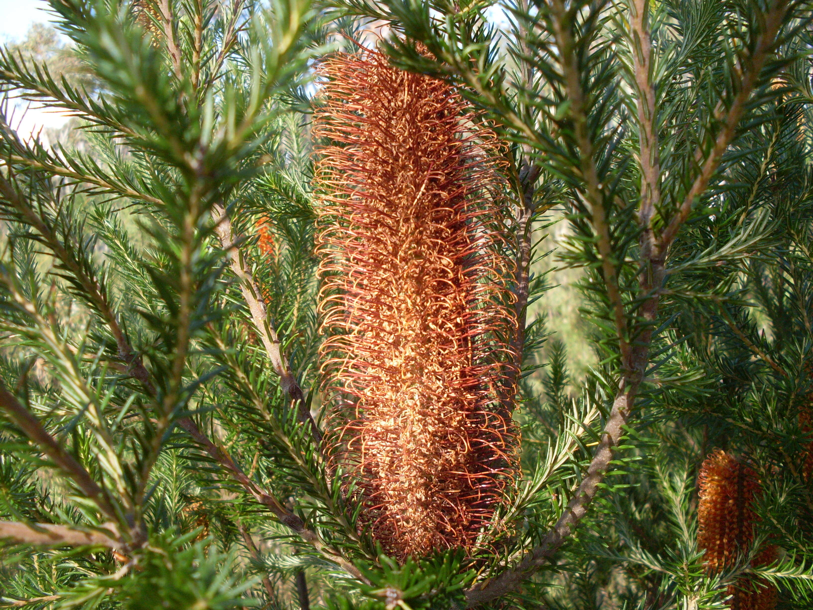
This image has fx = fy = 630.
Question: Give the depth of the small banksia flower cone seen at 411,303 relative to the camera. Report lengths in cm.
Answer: 20.3 cm.

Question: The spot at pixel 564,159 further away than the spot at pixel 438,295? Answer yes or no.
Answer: No.

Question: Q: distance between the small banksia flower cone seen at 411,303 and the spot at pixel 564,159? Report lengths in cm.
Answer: 7.1 cm.

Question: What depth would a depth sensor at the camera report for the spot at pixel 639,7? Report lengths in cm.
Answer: 18.0 cm.

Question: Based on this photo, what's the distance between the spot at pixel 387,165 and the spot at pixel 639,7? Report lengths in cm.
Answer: 8.6 cm.

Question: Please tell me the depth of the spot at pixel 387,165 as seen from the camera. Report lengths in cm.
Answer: 20.6 cm.

